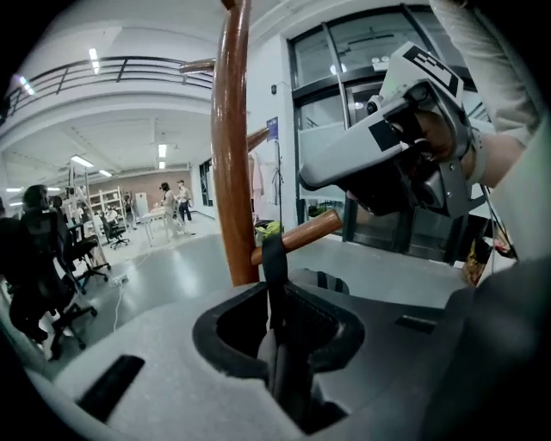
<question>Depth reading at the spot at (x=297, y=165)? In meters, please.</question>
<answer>2.09 m</answer>
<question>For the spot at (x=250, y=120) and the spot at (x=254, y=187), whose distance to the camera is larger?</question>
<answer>the spot at (x=250, y=120)</answer>
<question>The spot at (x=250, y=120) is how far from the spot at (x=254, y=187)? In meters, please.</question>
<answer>1.58 m</answer>
